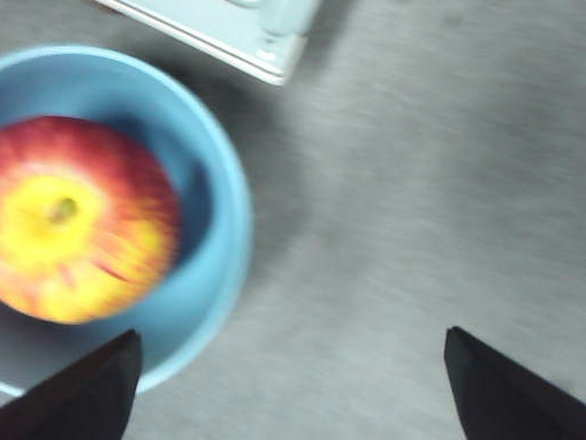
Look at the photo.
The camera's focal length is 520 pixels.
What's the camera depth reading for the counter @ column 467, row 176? 22.9 centimeters
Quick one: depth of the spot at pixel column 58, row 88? 19.5 centimeters
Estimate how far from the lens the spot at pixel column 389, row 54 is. 23.1 centimeters
